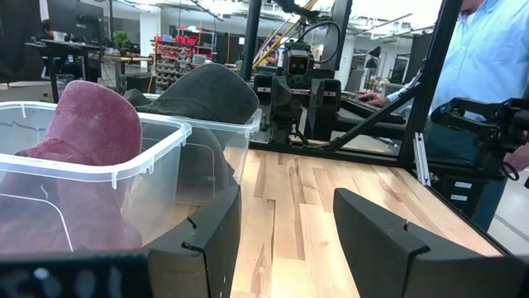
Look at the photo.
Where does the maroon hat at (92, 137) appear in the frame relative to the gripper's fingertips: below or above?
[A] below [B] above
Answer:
B
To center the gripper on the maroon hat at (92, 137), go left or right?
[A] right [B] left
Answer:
B
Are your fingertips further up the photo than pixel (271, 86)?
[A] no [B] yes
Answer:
A
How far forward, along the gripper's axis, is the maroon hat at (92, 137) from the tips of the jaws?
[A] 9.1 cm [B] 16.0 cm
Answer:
B
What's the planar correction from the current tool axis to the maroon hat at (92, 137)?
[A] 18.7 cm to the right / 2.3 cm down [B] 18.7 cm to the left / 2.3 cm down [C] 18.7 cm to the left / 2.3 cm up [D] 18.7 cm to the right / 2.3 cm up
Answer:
B
